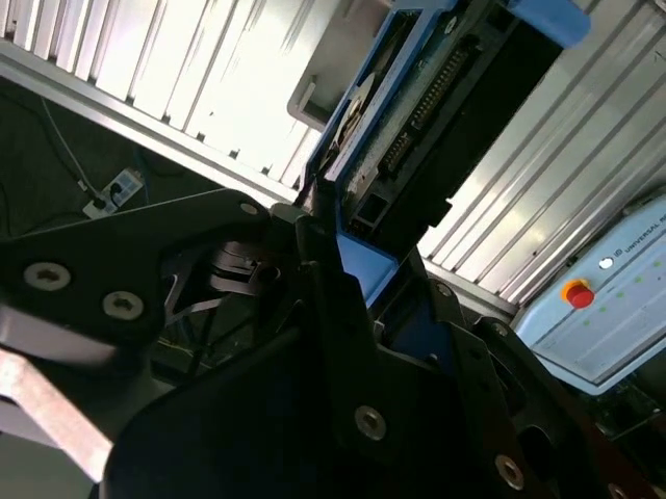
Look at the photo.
the spot at pixel (x=649, y=50) or the spot at pixel (x=480, y=331) nearer to camera
Options: the spot at pixel (x=649, y=50) | the spot at pixel (x=480, y=331)
the spot at pixel (x=480, y=331)
Calculate the distance from the spot at pixel (x=462, y=159) to the spot at pixel (x=282, y=470).
Options: 15.6 cm | 46.0 cm | 26.8 cm | 9.1 cm
9.1 cm
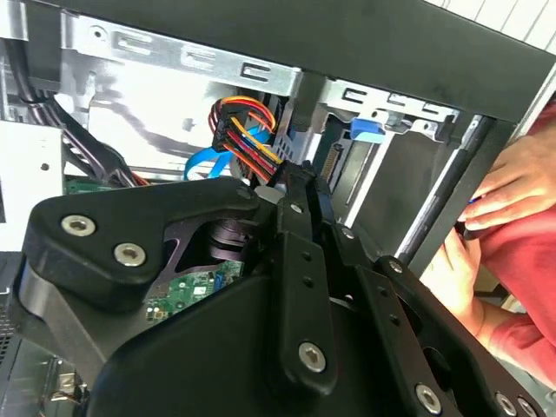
the spot at pixel (x=407, y=165) or the spot at pixel (x=327, y=202) nearer to camera
Options: the spot at pixel (x=407, y=165) | the spot at pixel (x=327, y=202)
the spot at pixel (x=327, y=202)
Calculate the distance from the spot at pixel (x=407, y=165) to the spot at pixel (x=513, y=22).
Options: 24.6 cm | 11.7 cm
24.6 cm
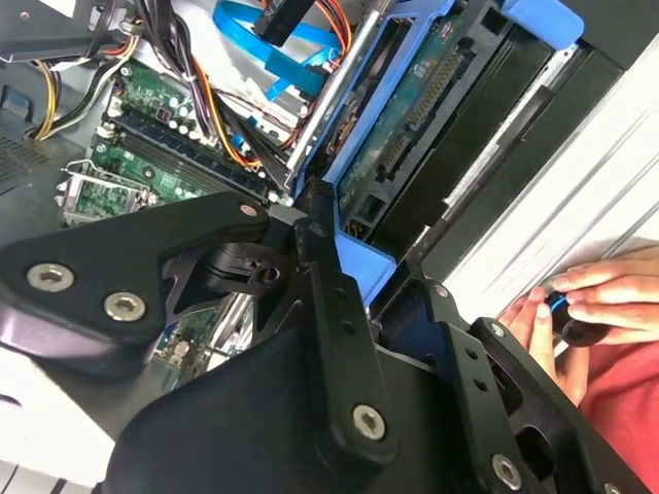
the spot at pixel (x=414, y=153) or the spot at pixel (x=565, y=184) nearer to camera
Options: the spot at pixel (x=565, y=184) | the spot at pixel (x=414, y=153)
the spot at pixel (x=414, y=153)
Calculate the distance from the spot at pixel (x=378, y=410) to the spot at pixel (x=565, y=184).
Options: 24.1 cm | 101.8 cm | 63.0 cm | 39.0 cm
39.0 cm
